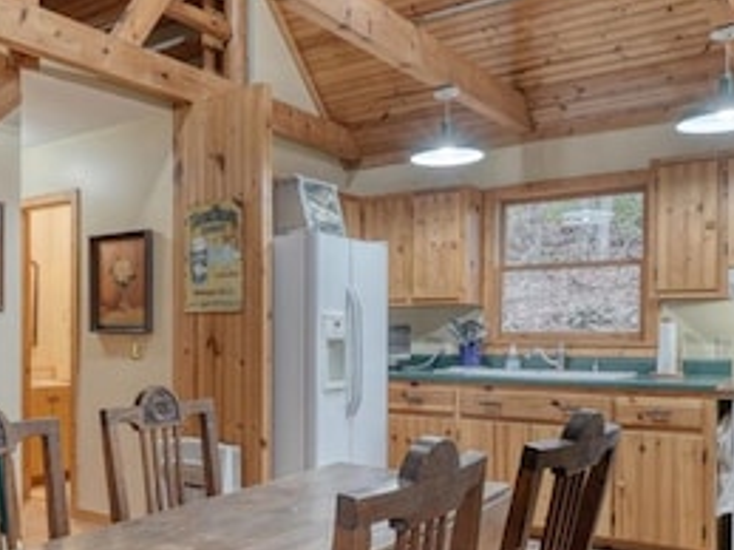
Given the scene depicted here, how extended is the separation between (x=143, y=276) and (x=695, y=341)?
3.32m

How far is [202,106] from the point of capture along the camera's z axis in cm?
427

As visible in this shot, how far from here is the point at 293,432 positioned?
4110 mm

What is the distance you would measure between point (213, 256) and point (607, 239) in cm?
266

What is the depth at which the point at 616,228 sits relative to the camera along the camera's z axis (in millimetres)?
5541

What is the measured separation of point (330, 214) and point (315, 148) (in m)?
1.34

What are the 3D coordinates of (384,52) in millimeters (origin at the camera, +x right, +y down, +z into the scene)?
(40, -992, 3808)

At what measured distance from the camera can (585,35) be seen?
5.16 metres

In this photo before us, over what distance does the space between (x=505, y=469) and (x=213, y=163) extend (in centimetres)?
241

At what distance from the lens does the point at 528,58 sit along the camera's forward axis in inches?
212

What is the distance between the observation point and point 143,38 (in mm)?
3957

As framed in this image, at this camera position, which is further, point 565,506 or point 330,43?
point 330,43

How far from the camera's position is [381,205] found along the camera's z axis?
234 inches

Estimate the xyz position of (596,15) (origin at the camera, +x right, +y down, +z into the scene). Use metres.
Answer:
(1.22, -1.44, 5.02)

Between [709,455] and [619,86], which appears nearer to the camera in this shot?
[709,455]

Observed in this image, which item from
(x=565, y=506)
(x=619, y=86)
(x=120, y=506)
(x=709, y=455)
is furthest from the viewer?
(x=619, y=86)

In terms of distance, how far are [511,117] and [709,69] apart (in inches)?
41.9

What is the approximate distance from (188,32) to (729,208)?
3333 mm

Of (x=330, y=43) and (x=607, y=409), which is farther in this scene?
(x=330, y=43)

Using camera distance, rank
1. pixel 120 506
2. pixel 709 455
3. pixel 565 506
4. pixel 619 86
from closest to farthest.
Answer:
1. pixel 565 506
2. pixel 120 506
3. pixel 709 455
4. pixel 619 86

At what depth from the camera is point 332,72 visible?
18.7 feet

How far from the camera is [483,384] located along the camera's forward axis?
16.2 feet

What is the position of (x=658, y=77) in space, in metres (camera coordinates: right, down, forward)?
(1.64, -1.13, 5.29)
